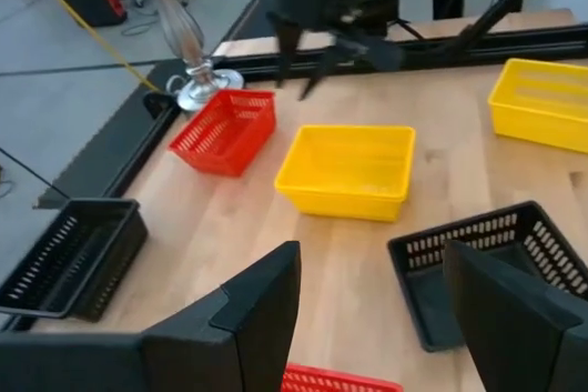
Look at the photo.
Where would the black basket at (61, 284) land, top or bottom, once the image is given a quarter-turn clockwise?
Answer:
top
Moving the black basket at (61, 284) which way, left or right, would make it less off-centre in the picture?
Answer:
right
